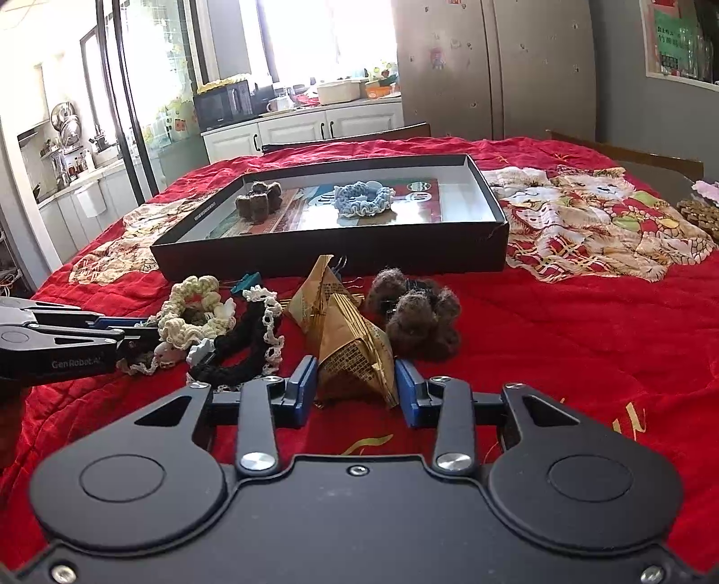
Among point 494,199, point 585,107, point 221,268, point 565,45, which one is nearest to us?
point 494,199

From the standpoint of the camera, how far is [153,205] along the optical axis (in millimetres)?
559

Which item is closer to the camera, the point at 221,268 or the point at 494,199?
the point at 494,199

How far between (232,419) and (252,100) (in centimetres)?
217.3

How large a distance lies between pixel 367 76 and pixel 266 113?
681mm

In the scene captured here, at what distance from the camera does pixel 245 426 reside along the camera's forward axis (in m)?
0.067

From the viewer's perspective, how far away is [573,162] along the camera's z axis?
452 millimetres

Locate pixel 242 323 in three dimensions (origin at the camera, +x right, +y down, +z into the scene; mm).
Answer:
(-74, 26, 206)

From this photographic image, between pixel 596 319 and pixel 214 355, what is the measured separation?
24.6 centimetres

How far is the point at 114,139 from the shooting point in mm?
2531

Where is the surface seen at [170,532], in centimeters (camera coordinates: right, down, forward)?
(-2.8, 3.7, 3.3)

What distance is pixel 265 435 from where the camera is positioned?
64mm

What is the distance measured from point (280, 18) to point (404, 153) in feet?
7.129

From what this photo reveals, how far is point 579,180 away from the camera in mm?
377

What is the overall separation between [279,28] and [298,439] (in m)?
2.616

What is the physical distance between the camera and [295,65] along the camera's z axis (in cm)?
200.7

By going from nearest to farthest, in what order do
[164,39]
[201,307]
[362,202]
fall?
[201,307], [362,202], [164,39]

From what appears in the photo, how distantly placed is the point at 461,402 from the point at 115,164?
297.6 centimetres

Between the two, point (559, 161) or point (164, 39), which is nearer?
point (559, 161)

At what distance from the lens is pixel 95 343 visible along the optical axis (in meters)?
0.141

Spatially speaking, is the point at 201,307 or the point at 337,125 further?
the point at 337,125

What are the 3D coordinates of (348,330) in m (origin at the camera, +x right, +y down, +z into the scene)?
(-0.004, 0.020, 0.138)

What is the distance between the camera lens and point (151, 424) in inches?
2.56
